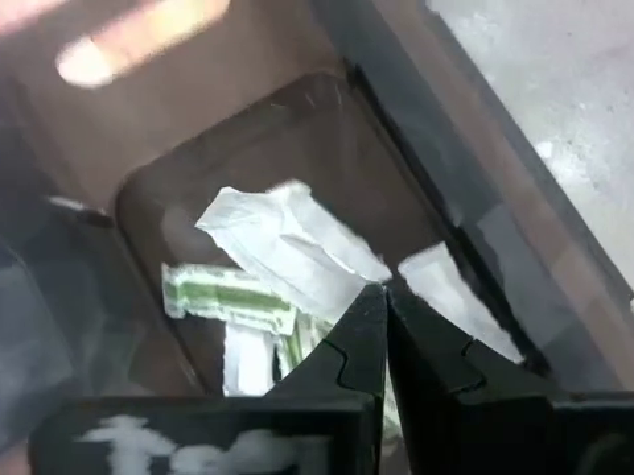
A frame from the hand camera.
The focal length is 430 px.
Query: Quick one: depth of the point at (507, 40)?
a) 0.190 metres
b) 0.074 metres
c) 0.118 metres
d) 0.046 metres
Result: a
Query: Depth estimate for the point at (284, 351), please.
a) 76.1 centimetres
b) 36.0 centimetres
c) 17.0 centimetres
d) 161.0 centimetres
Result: c
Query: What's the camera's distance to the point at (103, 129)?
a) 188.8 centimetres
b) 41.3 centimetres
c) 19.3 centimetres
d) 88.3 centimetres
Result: c
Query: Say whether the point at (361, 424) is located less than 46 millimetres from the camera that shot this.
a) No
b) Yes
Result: b
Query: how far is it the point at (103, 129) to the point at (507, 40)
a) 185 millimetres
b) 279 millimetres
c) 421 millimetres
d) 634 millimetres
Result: a
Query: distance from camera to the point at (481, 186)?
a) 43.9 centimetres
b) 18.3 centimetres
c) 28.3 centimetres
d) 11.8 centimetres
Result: b
